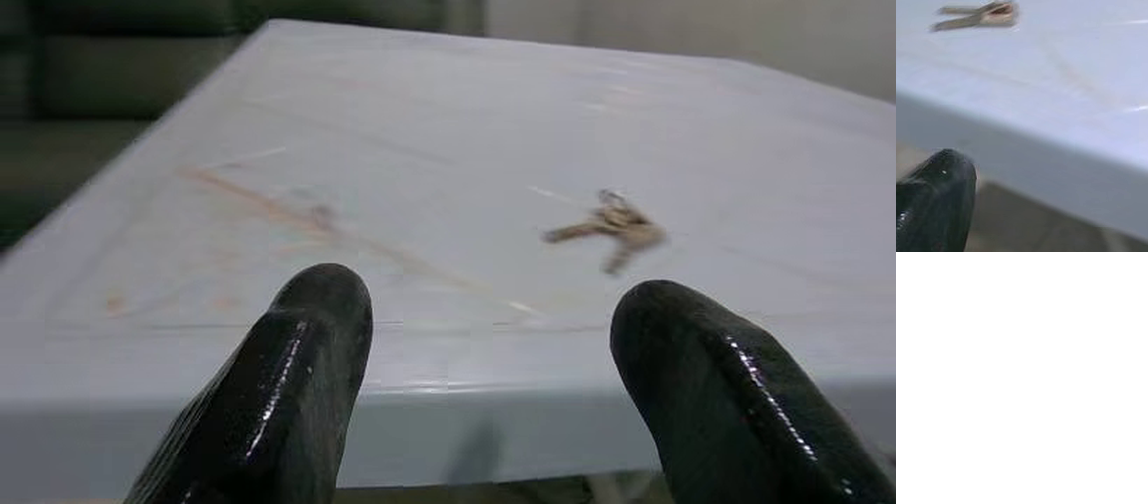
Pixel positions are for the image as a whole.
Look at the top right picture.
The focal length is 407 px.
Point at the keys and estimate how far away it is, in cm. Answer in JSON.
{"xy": [978, 12], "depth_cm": 27.9}
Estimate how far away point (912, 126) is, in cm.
20.8
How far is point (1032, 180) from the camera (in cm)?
18.4
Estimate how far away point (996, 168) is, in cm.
19.2
